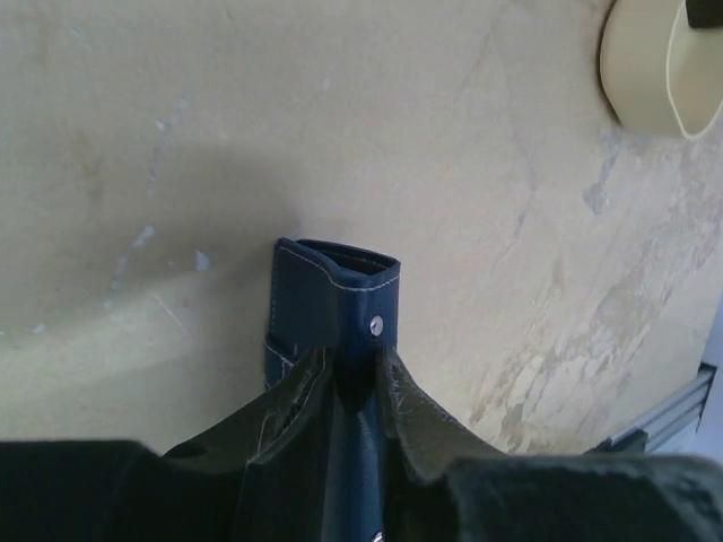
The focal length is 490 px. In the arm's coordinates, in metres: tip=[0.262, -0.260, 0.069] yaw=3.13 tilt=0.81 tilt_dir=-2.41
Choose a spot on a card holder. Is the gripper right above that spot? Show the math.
Card holder: at (327, 296)
Where the gripper would land: (292, 317)
Offset right in the image ≈ -0.006 m, after correcting for the viewing angle (in raw pixels, the point is right of the landing spot)
Offset up in the image ≈ 0.020 m
Image right, in the arm's axes = (cos(yaw), sin(yaw)) = (cos(3.13), sin(3.13)) = (-1.000, 0.012)
Image up, in the arm's axes = (-sin(yaw), cos(yaw)) = (-0.012, -1.000)
Move = offset right × image right + offset up × image up = -0.006 × (-1.000, 0.012) + 0.020 × (-0.012, -1.000) = (0.006, -0.020) m
New position = tip + move = (0.262, -0.260) + (0.006, -0.020) = (0.268, -0.280) m
Length of the move = √(0.006² + (-0.020)²) = 0.021 m
Lined up (within 0.02 m)? 0.021 ≥ 0.02, so no
